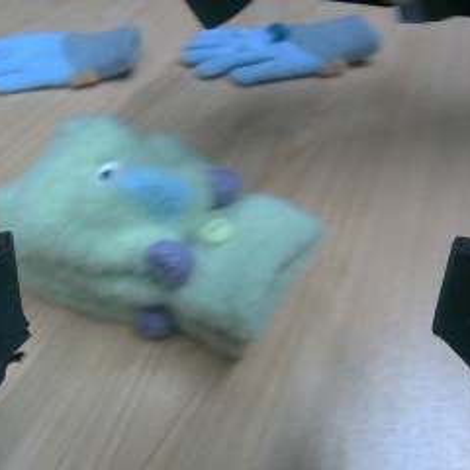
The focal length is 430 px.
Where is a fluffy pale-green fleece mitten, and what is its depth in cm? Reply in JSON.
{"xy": [169, 253], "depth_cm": 14.1}
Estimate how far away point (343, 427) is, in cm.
13.9
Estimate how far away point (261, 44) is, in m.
0.313
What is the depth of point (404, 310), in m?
0.168
